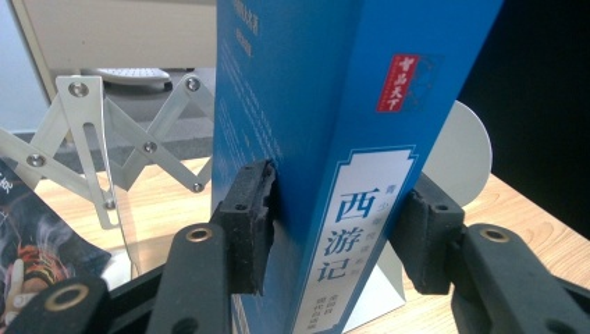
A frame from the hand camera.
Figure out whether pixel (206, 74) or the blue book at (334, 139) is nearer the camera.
the blue book at (334, 139)
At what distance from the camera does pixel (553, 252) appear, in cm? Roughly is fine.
35cm
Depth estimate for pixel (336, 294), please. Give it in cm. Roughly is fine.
10cm
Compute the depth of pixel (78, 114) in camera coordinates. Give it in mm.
191mm
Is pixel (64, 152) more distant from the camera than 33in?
yes
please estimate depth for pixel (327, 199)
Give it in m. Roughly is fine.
0.07m
